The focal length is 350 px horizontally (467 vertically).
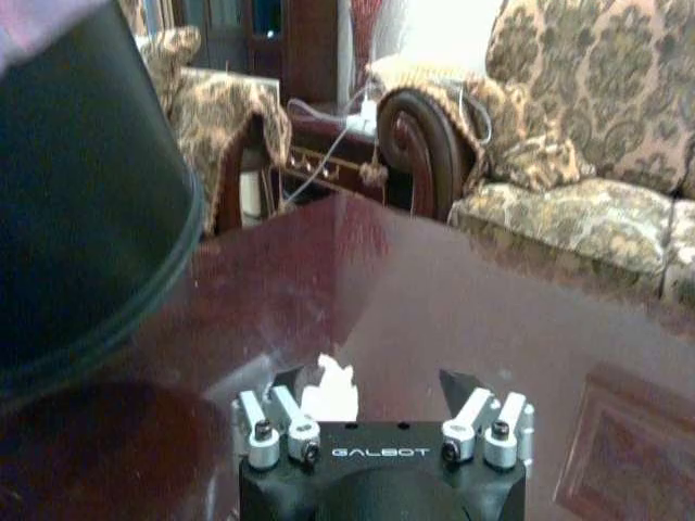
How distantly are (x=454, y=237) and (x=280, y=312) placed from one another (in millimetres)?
362

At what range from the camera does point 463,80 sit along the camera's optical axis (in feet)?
3.83

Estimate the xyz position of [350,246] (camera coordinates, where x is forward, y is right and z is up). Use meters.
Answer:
(0.596, -0.003, 0.023)

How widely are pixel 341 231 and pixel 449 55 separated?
1591mm

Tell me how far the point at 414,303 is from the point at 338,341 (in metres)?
0.12

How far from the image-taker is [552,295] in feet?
1.62

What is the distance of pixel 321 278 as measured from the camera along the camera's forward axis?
19.91 inches

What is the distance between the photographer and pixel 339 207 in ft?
2.44

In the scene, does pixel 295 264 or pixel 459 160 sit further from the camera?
pixel 459 160

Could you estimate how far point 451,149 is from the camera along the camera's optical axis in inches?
42.92

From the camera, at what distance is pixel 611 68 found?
1.23m

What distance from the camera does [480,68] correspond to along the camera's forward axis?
1.81m

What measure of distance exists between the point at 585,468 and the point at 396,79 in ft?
4.80

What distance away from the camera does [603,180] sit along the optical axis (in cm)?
121.9

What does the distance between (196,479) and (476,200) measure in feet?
3.19

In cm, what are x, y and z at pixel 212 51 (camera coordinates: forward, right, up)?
(264.4, -104.7, 120.0)

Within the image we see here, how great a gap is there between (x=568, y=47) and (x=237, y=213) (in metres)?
1.27

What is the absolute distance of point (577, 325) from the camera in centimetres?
43.6

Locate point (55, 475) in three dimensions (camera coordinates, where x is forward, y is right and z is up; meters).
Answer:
(0.255, -0.215, -0.115)

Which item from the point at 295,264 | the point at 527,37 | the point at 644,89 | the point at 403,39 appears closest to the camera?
the point at 295,264

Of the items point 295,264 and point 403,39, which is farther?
point 403,39

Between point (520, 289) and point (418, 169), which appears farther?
point (418, 169)

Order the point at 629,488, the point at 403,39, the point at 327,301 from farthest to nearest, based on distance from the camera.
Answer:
the point at 403,39 > the point at 327,301 > the point at 629,488
